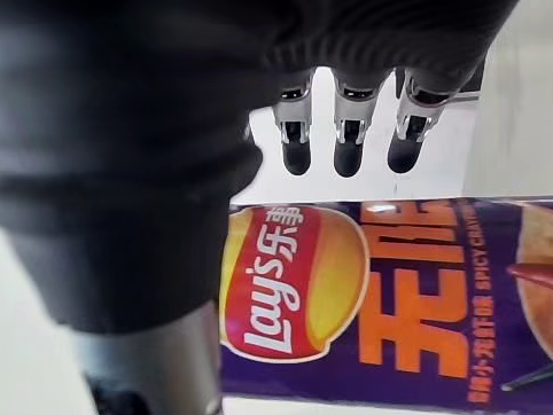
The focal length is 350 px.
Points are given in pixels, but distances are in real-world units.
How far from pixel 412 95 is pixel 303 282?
84 millimetres

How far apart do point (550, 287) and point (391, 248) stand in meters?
0.039

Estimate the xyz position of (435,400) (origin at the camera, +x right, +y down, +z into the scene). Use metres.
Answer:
(0.041, 0.050, 0.083)

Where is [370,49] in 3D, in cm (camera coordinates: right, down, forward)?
(1.8, -3.1, 7.0)

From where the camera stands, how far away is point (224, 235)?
0.210 feet

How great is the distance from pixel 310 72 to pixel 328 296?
3.15 inches

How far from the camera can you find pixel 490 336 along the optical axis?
0.261ft

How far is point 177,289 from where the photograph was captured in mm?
58

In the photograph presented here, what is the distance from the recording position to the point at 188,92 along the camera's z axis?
0.048m

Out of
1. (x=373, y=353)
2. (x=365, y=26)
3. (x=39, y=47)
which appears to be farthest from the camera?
(x=373, y=353)

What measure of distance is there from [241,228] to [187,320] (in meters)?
0.043

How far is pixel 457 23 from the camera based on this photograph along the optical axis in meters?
0.064

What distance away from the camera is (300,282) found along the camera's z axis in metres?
0.092

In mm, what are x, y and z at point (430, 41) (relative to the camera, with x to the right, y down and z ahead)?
(30, -32, 69)

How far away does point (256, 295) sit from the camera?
0.307 ft

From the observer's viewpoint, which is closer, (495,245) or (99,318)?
(99,318)

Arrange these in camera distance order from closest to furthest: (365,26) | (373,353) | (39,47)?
(39,47)
(365,26)
(373,353)

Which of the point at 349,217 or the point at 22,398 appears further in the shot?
the point at 22,398

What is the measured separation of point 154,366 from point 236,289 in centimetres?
3.6

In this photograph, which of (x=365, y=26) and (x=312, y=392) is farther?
(x=312, y=392)

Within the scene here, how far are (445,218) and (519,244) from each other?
0.064ft

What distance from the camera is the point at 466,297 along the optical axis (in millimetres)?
83

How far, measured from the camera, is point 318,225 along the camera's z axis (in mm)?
99
